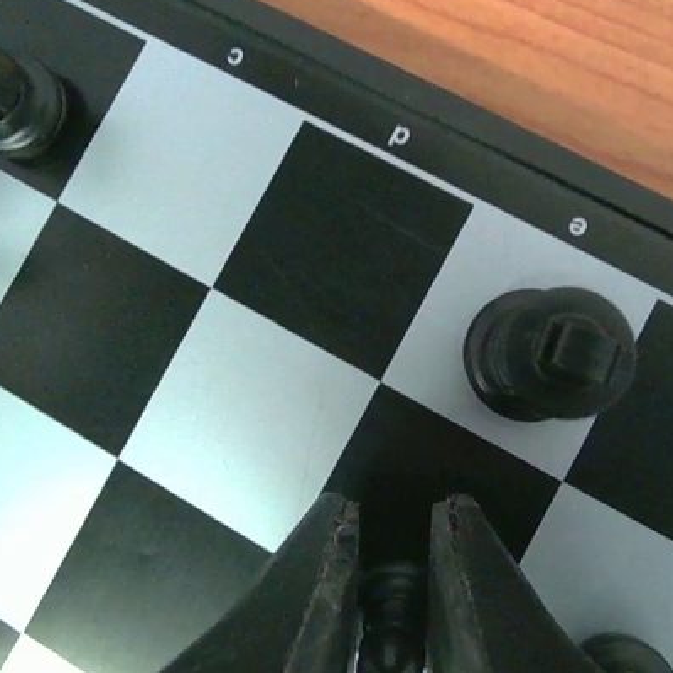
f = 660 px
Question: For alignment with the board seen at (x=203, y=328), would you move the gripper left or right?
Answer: left

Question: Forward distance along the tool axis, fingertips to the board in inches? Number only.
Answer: 0.9

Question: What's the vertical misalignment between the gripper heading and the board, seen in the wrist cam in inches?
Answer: 0.7 up

